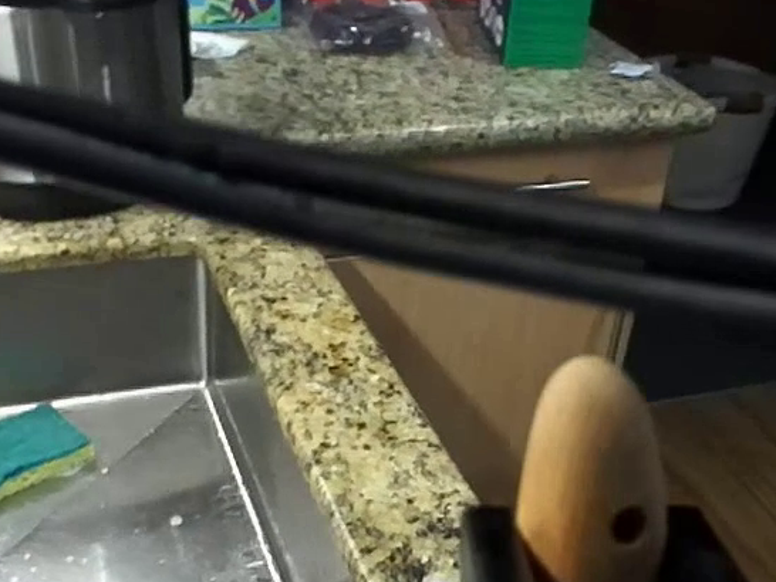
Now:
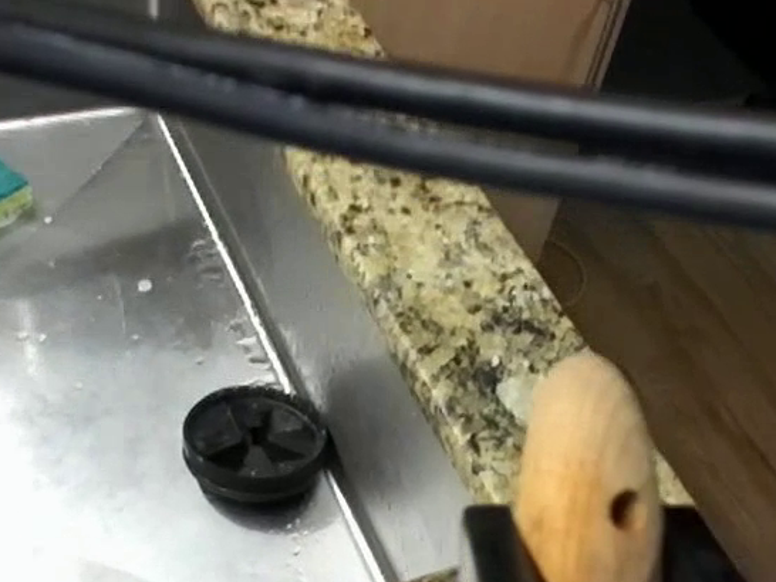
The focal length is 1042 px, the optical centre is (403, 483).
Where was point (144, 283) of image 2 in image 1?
[175, 518]
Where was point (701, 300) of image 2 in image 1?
[750, 565]
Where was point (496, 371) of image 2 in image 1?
[424, 566]
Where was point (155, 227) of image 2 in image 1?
[191, 476]
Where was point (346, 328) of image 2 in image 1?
[317, 541]
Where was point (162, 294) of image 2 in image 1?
[189, 527]
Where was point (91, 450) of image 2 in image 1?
out of view
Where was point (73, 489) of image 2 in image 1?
out of view
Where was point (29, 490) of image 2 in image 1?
out of view
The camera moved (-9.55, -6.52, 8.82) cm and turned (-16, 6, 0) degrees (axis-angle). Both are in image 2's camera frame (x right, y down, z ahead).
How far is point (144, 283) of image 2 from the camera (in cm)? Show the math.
In image 1: (175, 518)
Lens distortion: small
With the camera's turn undone = (175, 518) rotated by (16, -6, 0) degrees = (48, 218)
Parallax in x = 48 - 144 = -96 px
Pixels from centre = 48 - 403 = -355 px
Depth = (focal length * move right - pixels from centre * move ahead) / parallax = (1042 * (-9.55) - (-355) * 8.82) / (-96) = (-9951.1 - (-3131.1)) / (-96) = -6820 / (-96) = 71.0 cm
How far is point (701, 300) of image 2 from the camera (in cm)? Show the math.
In image 1: (750, 565)
Lens distortion: small
With the camera's turn undone = (750, 565) rotated by (16, -6, 0) degrees = (637, 273)
Parallax in x = 637 - 701 = -64 px
Pixels from centre = 637 - 403 = 234 px
Depth = (focal length * move right - pixels from centre * move ahead) / parallax = (1042 * (-9.55) - 234 * 8.82) / (-64) = (-9951.1 - 2063.88) / (-64) = -12014.98 / (-64) = 187.7 cm
